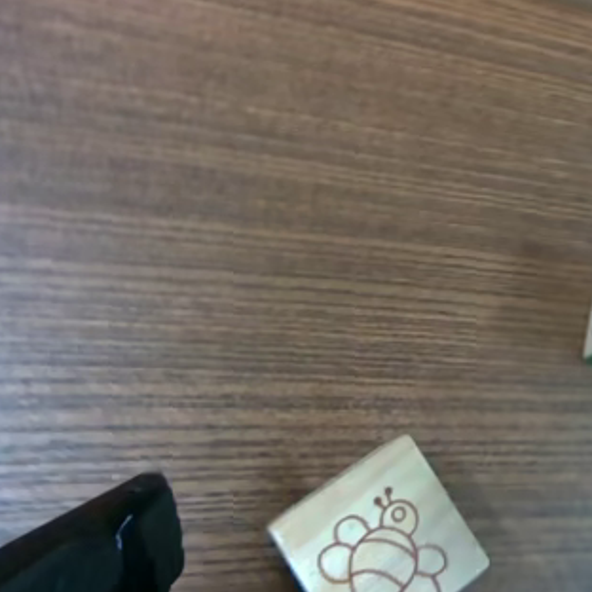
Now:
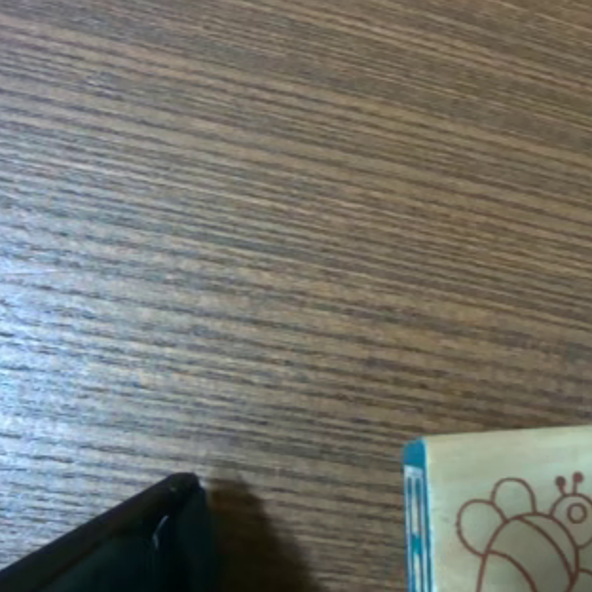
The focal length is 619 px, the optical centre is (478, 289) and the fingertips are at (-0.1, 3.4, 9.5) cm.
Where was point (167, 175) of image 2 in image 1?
[10, 312]
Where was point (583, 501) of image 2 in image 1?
[400, 505]
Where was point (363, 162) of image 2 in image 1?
[190, 274]
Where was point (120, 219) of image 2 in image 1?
out of view
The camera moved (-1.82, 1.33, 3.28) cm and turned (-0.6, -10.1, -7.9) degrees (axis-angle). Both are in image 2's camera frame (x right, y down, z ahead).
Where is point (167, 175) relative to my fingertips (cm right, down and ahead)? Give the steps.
Match in image 1: (10, 312)
Lens distortion: small
Without the rotation = (10, 312) rotated by (0.6, 10.1, 7.9) degrees = (164, 253)
Parallax in y = 253 - 175 = 78 px
Pixels from centre = 253 - 289 = -36 px
Depth = (focal length × move down - pixels from centre × move ahead) / parallax = (619 × 1.33 - (-36) × 3.28) / 78 = (823.27 - (-118.08)) / 78 = 941.35 / 78 = 12.1 cm
Right of the camera = (x - centre x) × depth / focal length = (167 - 478) × 12.1 / 619 = -6.1 cm
Down from the camera = (y - centre y) × depth / focal length = (175 - 289) × 12.1 / 619 = -2.2 cm
From the fingertips = (right, down, depth) - fingertips = (-6.1, -2.2, 12.1) - (-0.1, 3.4, 9.5) = (-6.0, -5.6, 2.6) cm
Is that point where the fingertips would close? no
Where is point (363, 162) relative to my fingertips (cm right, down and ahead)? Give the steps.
Match in image 1: (190, 274)
Lens distortion: small
Without the rotation = (190, 274) rotated by (0.6, 10.1, 7.9) degrees = (318, 239)
Parallax in y = 239 - 162 = 77 px
Pixels from centre = 239 - 289 = -50 px
Depth = (focal length × move down - pixels from centre × move ahead) / parallax = (619 × 1.33 - (-50) × 3.28) / 77 = (823.27 - (-164)) / 77 = 987.27 / 77 = 12.8 cm
Right of the camera = (x - centre x) × depth / focal length = (363 - 478) × 12.8 / 619 = -2.4 cm
Down from the camera = (y - centre y) × depth / focal length = (162 - 289) × 12.8 / 619 = -2.6 cm
From the fingertips = (right, down, depth) - fingertips = (-2.4, -2.6, 12.8) - (-0.1, 3.4, 9.5) = (-2.3, -6.0, 3.3) cm
Is that point where the fingertips would close? no
